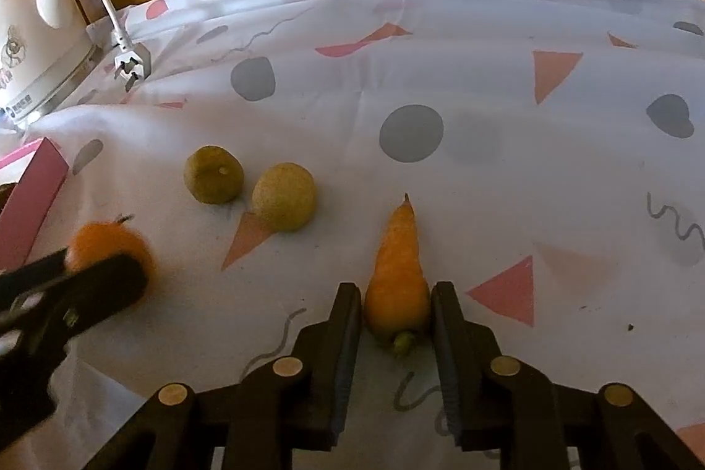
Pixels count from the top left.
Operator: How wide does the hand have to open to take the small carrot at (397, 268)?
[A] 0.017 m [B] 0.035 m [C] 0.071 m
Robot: [A]
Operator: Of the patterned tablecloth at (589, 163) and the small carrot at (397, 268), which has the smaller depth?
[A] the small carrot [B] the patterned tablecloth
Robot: [A]
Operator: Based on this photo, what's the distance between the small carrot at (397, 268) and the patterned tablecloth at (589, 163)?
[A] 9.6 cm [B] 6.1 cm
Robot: [A]
